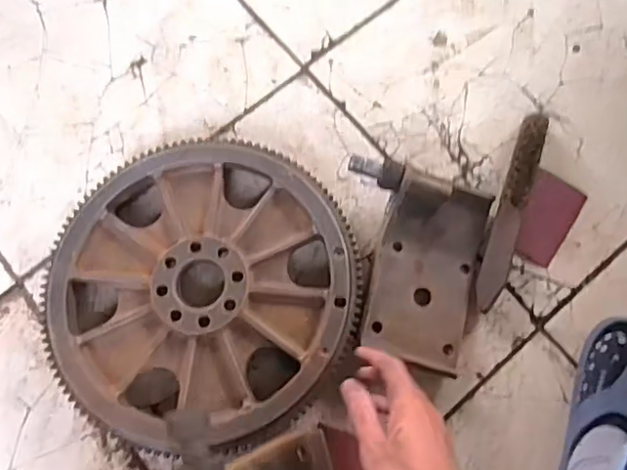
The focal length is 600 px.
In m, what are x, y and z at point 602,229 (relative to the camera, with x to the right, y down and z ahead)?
(0.326, -0.007, 0.660)

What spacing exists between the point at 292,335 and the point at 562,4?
1.721ft

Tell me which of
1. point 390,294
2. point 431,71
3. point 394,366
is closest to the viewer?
point 394,366

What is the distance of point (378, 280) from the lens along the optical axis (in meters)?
0.636

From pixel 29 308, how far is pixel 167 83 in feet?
0.983

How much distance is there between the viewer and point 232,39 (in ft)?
2.424

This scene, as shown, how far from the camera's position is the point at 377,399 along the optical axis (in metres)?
0.494

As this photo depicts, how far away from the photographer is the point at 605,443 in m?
0.535

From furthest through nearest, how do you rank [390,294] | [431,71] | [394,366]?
[431,71]
[390,294]
[394,366]

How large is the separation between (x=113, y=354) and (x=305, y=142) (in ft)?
1.006

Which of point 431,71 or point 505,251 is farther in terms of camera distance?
point 431,71

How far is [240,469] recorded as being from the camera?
51.1cm

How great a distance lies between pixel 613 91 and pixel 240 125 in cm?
45.2

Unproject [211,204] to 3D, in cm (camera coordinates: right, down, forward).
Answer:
(-10.9, -3.4, 65.5)

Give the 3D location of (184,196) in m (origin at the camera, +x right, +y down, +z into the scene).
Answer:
(-0.139, -0.042, 0.656)

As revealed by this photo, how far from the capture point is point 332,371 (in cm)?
60.6

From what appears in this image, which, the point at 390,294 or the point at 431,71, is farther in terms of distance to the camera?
the point at 431,71

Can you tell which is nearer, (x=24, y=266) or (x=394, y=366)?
(x=394, y=366)

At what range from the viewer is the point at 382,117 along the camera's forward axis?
2.314 feet

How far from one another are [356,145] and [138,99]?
0.273 meters

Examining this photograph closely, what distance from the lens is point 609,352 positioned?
593mm

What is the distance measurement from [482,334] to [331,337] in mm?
167

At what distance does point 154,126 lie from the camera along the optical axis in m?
0.725
